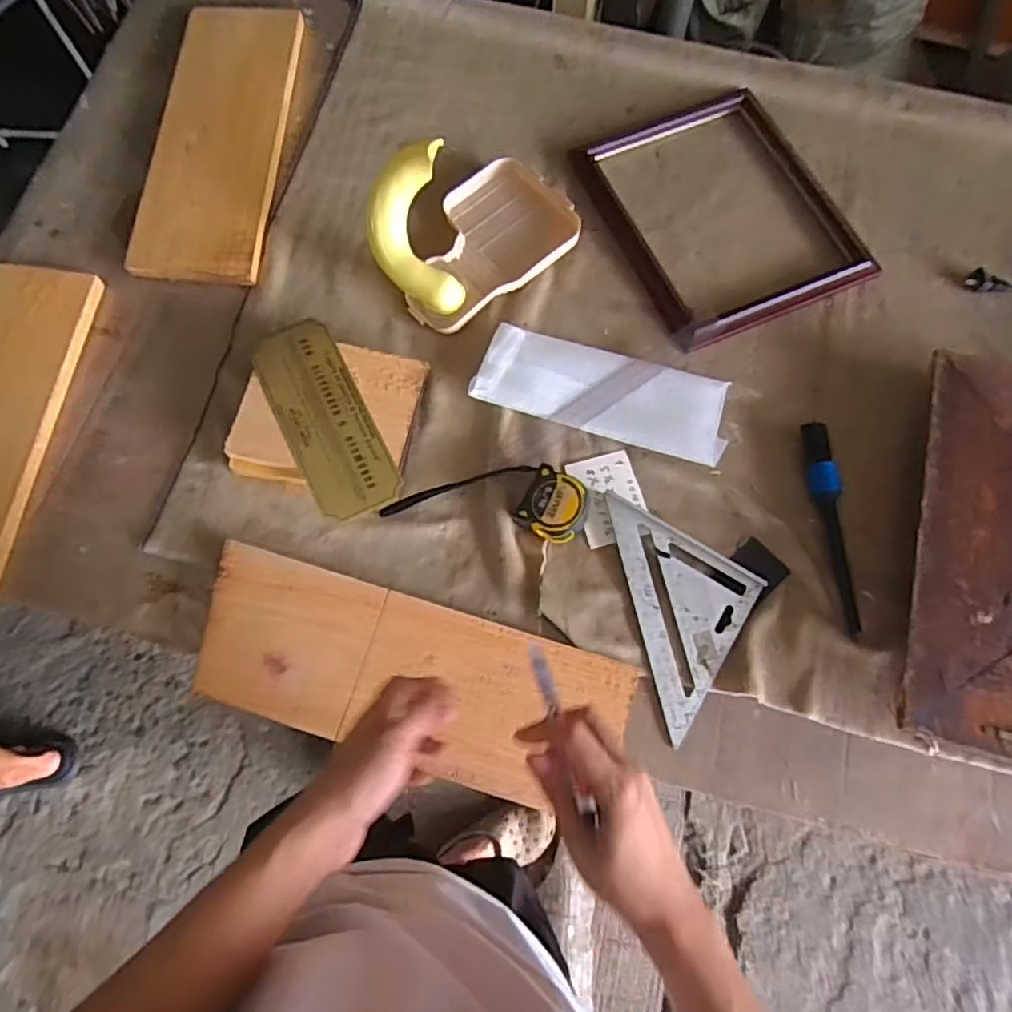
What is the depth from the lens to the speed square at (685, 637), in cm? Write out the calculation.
Opposite edges: (609, 493), (677, 749)
Real size across the view ~ 26.3 cm
Size in pixels = sqrt((677 - 609)**2 + (749 - 493)**2) = 265 px
Focal length ~ 640 px
Depth = focal length * real size / size in pixels = 640 * 26.3 / 265 = 63.5 cm
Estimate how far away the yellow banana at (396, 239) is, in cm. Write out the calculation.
Opposite edges: (414, 142), (439, 315)
Real size across the view ~ 18.9 cm
Size in pixels = sqrt((439 - 414)**2 + (315 - 142)**2) = 175 px
Depth = focal length * real size / size in pixels = 640 * 18.9 / 175 = 69.1 cm
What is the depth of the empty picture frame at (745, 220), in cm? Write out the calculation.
Opposite edges: (668, 115), (785, 314)
Real size across the view ~ 27.8 cm
Size in pixels = sqrt((785 - 668)**2 + (314 - 115)**2) = 231 px
Depth = focal length * real size / size in pixels = 640 * 27.8 / 231 = 77.0 cm
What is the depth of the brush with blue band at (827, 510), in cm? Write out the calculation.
Opposite edges: (807, 423), (860, 636)
Real size across the view ~ 22.7 cm
Size in pixels = sqrt((860 - 807)**2 + (636 - 423)**2) = 219 px
Depth = focal length * real size / size in pixels = 640 * 22.7 / 219 = 66.3 cm
